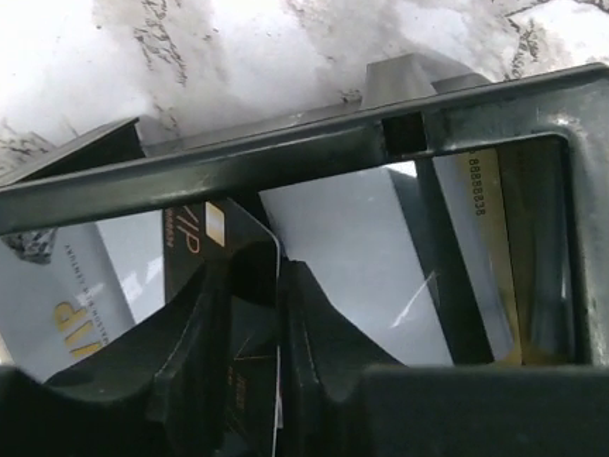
1. The spot at x=123, y=0 vs the spot at x=191, y=212: is the first one nearer the camera? Yes or no?
no
2. What depth does the camera see the spot at x=226, y=316 at, in mm? Digits only.
126
3. Say the depth of the spot at x=409, y=298. [mm] Digits only.
188
